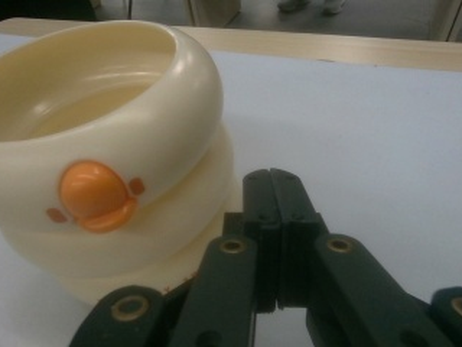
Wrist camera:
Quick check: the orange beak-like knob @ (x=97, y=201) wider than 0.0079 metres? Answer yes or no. Yes.
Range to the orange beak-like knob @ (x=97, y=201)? That's 7.2 centimetres.
